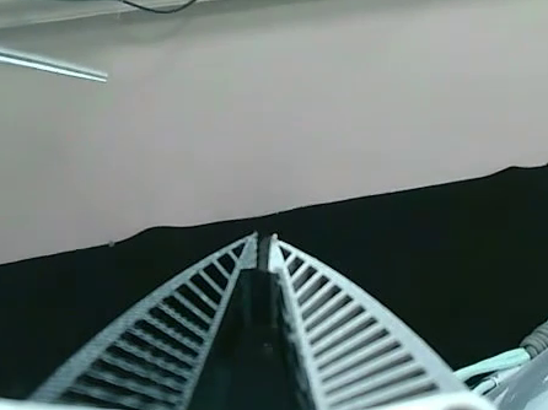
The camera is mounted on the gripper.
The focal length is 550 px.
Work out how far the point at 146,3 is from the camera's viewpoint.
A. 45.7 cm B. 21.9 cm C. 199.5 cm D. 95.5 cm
A.
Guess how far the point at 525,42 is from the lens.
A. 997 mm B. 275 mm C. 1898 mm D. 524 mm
D.
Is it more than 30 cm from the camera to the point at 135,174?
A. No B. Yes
B.
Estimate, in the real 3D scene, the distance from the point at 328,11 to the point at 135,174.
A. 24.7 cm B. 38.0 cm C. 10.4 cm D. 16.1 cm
A.
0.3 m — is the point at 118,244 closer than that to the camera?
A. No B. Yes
A.
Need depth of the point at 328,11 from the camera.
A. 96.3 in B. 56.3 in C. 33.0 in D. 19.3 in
D.
